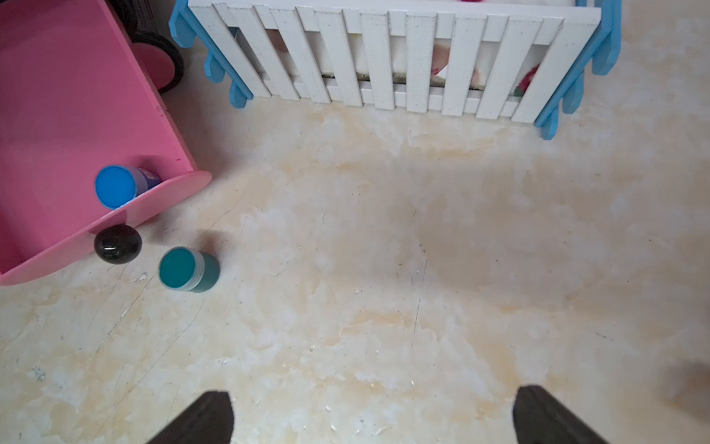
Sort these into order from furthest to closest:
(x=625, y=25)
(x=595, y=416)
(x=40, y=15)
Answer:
(x=625, y=25)
(x=40, y=15)
(x=595, y=416)

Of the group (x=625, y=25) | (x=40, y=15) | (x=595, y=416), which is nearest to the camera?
(x=595, y=416)

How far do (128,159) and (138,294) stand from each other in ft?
0.372

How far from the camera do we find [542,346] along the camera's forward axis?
0.763 feet

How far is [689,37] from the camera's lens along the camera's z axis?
0.278 metres

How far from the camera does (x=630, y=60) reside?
0.281 m

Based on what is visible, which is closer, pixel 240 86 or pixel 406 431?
pixel 406 431

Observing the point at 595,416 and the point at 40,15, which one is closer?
the point at 595,416

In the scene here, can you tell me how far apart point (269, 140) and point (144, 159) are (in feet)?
0.353

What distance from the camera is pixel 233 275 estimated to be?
11.29 inches

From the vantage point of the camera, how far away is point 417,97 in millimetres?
278

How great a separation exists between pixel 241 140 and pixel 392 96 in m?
0.154

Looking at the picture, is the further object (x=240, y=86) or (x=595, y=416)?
(x=240, y=86)

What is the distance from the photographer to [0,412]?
286mm

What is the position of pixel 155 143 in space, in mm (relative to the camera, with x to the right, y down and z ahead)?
(-174, -64, 285)

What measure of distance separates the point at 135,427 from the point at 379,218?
0.263 m

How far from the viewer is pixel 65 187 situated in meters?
0.285

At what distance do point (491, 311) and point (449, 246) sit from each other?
59mm

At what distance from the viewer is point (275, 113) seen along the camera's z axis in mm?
324

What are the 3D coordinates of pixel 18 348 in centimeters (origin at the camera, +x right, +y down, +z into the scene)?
(-31.0, 11.0, 30.0)

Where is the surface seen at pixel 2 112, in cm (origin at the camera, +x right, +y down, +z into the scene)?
(-29.5, -8.4, 28.0)

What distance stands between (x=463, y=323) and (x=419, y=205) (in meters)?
0.099

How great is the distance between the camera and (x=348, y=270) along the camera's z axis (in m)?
0.272
